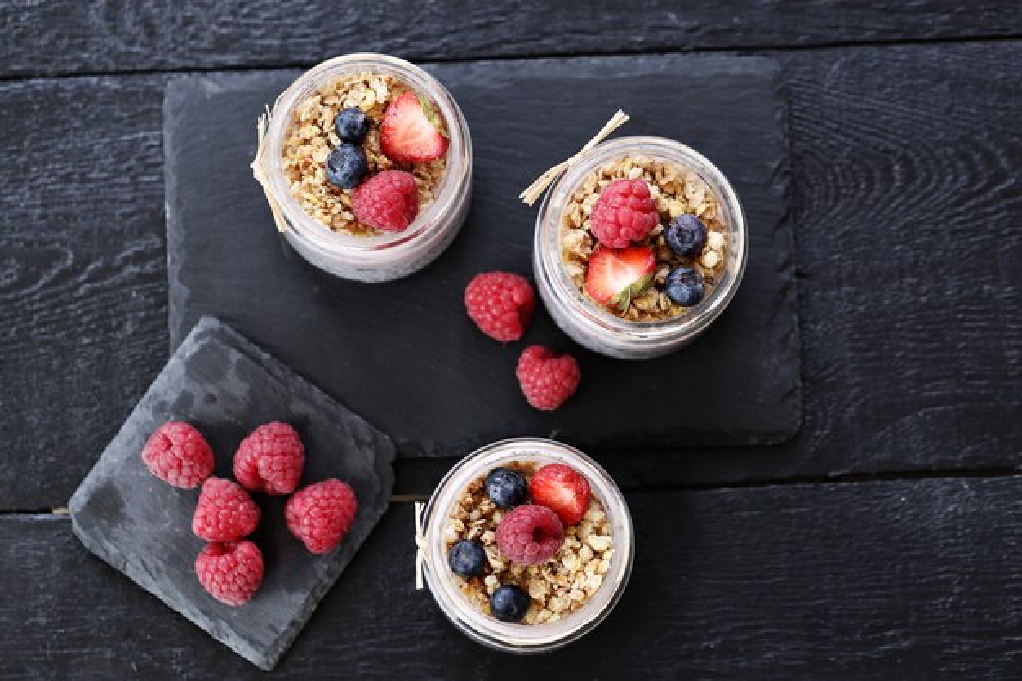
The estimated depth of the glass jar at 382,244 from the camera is 61 cm.
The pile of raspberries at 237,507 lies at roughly 63 cm from the camera.
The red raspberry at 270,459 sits 63 cm from the camera.
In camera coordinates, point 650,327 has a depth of 60 cm.
